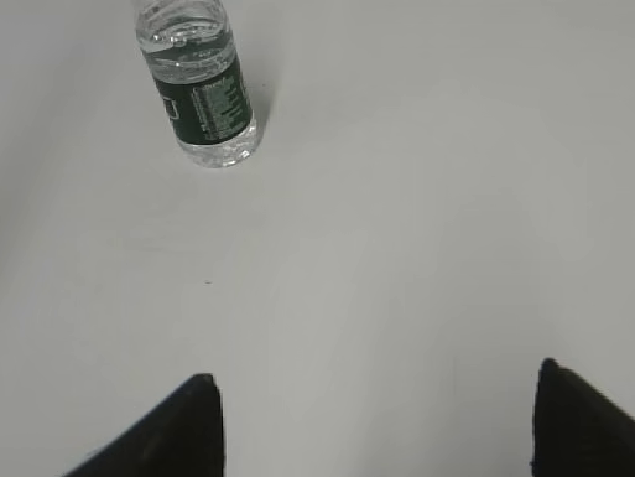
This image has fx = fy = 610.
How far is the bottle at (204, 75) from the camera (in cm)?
41.6
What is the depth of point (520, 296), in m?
0.40
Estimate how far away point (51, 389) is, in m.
0.36
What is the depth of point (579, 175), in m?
0.46
